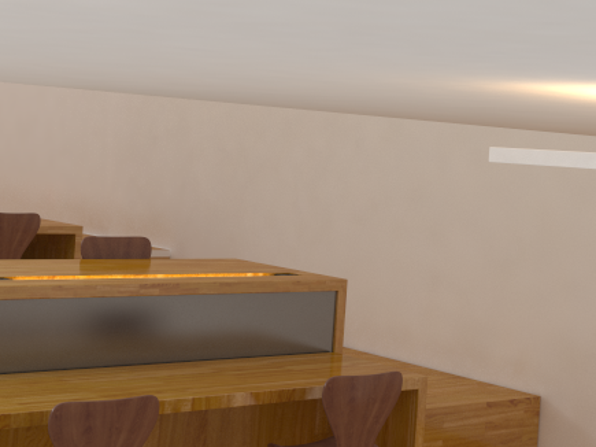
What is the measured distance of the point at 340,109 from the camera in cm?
237

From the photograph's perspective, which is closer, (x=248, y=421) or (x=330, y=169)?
(x=248, y=421)

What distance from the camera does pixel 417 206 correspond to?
6937 mm

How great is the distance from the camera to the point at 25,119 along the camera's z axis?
10163 mm

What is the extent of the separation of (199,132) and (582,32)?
7706 mm

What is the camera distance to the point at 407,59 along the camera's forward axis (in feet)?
3.42

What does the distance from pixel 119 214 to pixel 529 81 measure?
802cm

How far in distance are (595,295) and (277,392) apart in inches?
90.0

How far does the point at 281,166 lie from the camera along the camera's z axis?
7.77 metres

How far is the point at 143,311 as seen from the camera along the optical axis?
182 inches

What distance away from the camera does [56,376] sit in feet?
14.0

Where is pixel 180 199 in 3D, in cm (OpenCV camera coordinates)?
(-83, -17, 854)

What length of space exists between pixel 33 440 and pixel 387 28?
148 inches

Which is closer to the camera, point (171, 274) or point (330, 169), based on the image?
point (171, 274)

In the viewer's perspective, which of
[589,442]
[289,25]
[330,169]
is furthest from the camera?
[330,169]

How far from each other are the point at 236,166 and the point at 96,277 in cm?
343

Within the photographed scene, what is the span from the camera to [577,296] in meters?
6.18

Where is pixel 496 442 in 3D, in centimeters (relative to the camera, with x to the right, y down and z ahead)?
(95, 105, 612)

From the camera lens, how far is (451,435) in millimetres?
5893

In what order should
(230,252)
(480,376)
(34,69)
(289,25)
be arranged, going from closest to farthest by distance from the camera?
(289,25) → (34,69) → (480,376) → (230,252)

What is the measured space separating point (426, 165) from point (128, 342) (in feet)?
9.10

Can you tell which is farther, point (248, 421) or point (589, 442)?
point (589, 442)

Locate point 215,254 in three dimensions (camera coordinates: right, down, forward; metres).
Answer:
(-0.56, 0.21, 8.24)
